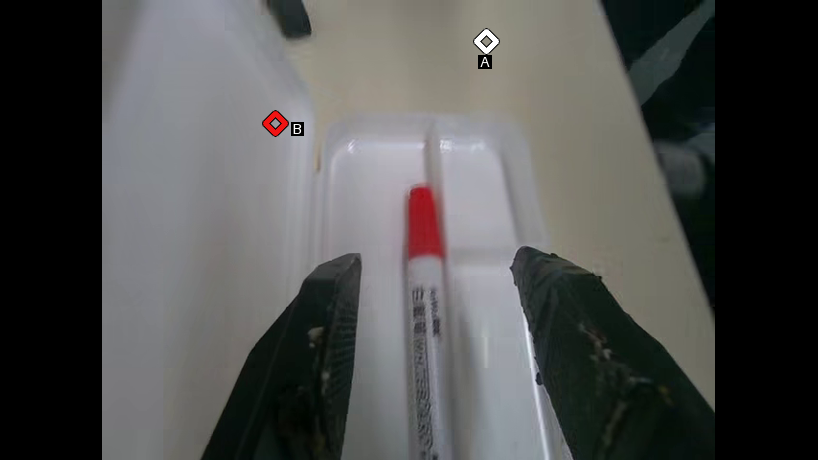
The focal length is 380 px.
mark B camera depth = 0.175 m
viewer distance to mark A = 0.209 m
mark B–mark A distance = 0.124 m
